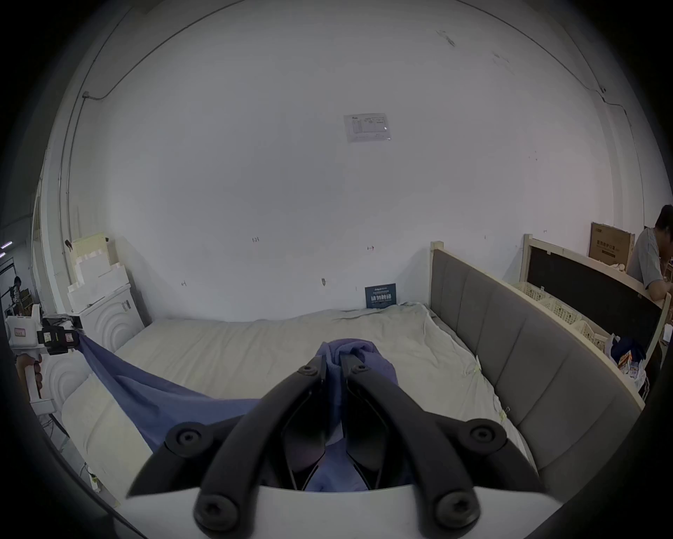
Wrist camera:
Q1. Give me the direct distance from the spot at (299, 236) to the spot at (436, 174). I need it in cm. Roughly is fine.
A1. 81

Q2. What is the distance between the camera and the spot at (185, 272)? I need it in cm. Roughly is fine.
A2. 109

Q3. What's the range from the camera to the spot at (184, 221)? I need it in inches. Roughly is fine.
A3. 39

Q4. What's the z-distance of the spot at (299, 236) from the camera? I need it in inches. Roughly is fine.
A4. 40

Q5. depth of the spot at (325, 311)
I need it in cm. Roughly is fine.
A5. 113

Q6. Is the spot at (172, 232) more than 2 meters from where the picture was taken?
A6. No

